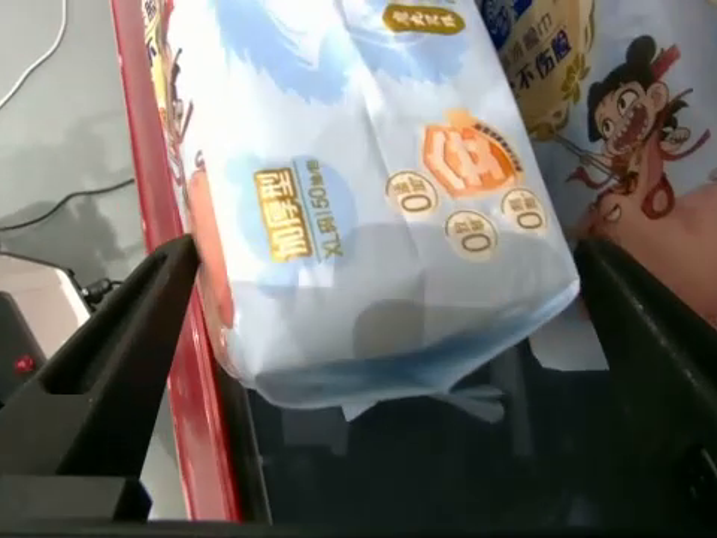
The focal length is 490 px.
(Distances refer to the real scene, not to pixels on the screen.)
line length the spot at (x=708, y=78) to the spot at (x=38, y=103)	134.4cm
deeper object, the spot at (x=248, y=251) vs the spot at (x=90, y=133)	the spot at (x=90, y=133)
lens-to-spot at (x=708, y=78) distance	12.7cm
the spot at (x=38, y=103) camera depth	111.6cm
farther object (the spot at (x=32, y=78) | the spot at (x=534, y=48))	the spot at (x=32, y=78)
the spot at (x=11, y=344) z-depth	79.0cm
